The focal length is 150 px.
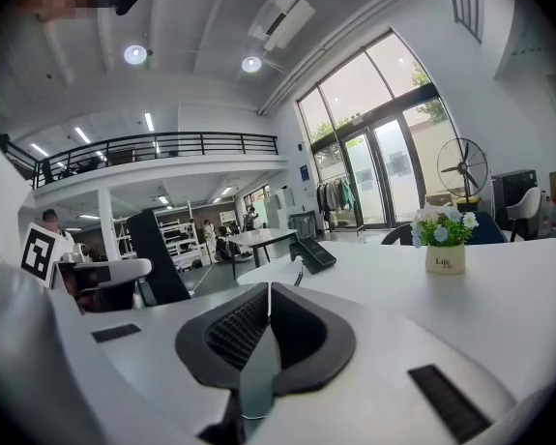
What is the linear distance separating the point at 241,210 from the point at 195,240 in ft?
8.919

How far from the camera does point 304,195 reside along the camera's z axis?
4.561 metres

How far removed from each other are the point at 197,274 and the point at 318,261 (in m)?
3.244

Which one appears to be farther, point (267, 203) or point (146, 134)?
point (267, 203)

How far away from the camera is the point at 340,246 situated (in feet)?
2.496

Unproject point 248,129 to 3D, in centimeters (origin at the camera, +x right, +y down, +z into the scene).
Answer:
(-100.9, -330.2, 454.3)

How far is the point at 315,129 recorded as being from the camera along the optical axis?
3.937 m

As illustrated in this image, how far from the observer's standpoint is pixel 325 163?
3.958m

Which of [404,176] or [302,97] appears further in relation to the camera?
[302,97]

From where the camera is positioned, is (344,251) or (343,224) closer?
(344,251)

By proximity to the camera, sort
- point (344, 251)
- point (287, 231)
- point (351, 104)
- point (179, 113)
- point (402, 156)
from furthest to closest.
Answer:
point (179, 113), point (351, 104), point (402, 156), point (287, 231), point (344, 251)

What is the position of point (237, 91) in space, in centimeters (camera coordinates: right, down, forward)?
(-149.8, -495.0, 421.6)

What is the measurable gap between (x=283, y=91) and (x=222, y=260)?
5419mm

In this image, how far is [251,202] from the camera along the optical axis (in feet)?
19.527

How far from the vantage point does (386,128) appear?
2438 mm

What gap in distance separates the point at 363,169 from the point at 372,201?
2.636 ft

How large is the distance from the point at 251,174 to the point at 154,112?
455.5 centimetres

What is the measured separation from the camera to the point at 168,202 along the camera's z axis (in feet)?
16.098

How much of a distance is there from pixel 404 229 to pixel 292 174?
13.733 ft

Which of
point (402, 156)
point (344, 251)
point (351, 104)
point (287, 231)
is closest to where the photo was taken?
point (344, 251)

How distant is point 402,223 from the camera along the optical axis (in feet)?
8.898

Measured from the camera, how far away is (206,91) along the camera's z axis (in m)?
3.640

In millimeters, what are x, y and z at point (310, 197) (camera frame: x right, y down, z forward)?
(1004, -745, 4360)
